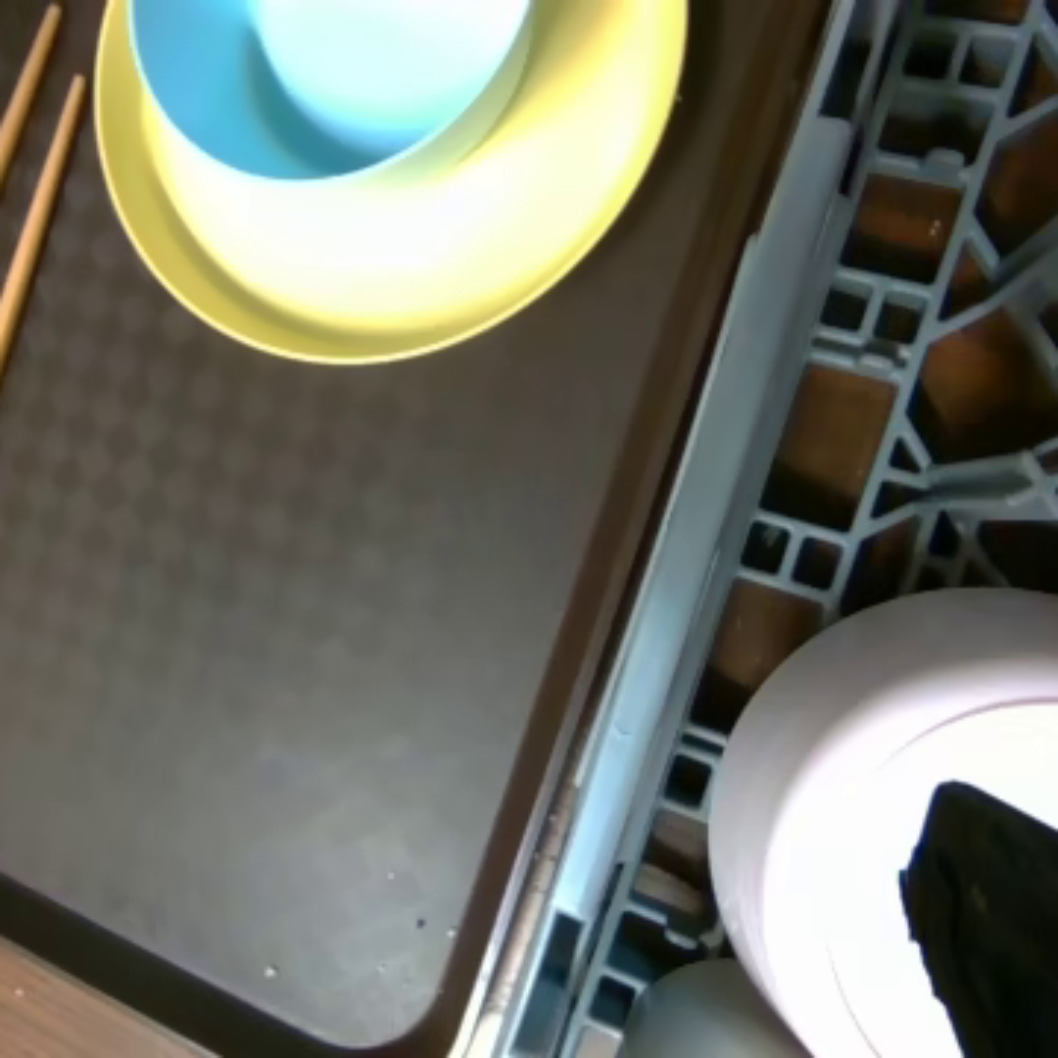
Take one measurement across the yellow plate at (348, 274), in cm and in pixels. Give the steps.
Physical span ≈ 16.6 cm
Opposite edges: (110, 182), (636, 182)
Span in pixels = 636 − 110 = 526 px
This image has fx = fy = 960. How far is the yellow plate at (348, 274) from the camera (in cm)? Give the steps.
Depth = focal length × physical span ÷ span in pixels = 960 × 16.6 ÷ 526 = 30.3 cm
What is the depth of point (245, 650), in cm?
31.6
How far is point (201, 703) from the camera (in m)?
0.320
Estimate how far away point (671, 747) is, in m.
0.209
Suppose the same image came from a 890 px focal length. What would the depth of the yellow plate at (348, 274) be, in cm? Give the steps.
Depth = focal length × physical span ÷ span in pixels = 890 × 16.6 ÷ 526 = 28.1 cm
